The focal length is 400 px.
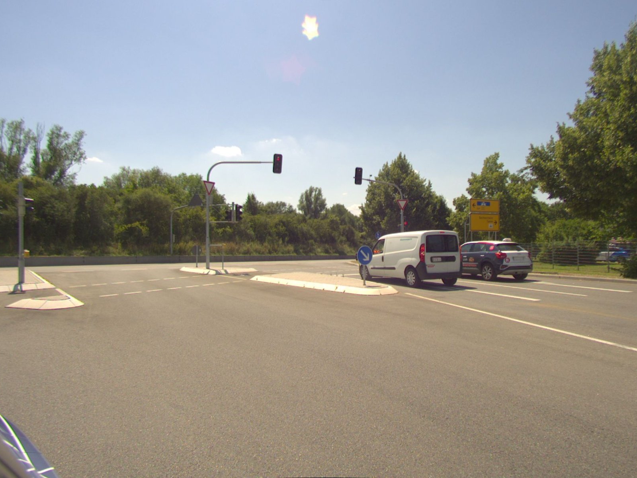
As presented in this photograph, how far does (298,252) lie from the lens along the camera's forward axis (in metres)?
64.3

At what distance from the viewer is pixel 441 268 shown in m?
12.6

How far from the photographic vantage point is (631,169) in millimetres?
13687

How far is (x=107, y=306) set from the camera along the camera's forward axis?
9.29m

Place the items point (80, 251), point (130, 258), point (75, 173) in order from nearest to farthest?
1. point (80, 251)
2. point (130, 258)
3. point (75, 173)

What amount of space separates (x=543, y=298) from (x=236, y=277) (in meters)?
11.6

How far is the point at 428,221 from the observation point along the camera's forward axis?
1641 inches

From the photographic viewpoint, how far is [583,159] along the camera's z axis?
14.9 metres

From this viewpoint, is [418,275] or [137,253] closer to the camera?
[418,275]

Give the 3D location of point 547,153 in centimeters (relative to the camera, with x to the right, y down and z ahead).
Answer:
(1029, -373, 1755)

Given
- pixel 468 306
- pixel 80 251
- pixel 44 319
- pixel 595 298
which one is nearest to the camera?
pixel 44 319

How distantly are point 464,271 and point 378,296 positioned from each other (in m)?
3.99

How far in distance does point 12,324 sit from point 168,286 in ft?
21.1

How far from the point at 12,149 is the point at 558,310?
5537cm

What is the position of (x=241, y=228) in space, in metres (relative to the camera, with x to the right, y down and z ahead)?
(-11.08, -1.45, 57.60)

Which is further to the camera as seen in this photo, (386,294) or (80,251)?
(80,251)

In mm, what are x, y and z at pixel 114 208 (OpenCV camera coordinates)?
(-22709, -3301, 44924)

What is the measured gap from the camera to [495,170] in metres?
26.4

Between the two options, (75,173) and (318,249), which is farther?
(318,249)

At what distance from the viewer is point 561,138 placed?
1593 cm

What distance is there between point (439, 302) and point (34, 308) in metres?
9.18

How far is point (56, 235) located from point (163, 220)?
1057cm

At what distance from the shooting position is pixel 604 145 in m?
14.5
